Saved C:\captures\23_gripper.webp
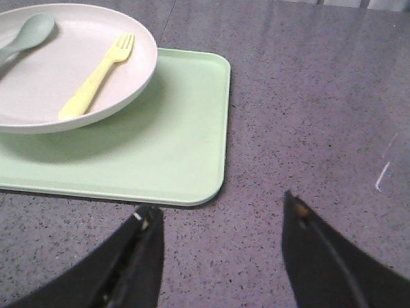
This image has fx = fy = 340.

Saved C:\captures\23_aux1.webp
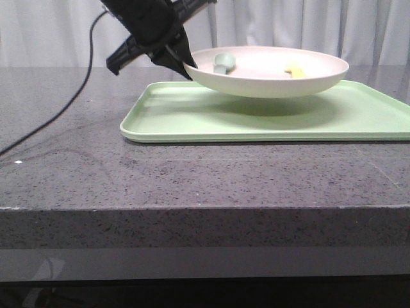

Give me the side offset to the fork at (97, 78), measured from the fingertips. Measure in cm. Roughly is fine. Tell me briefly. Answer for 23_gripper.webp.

Close to 15 cm left.

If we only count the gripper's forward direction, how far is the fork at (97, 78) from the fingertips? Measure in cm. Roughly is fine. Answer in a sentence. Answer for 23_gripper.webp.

The fork at (97, 78) is 32 cm ahead.

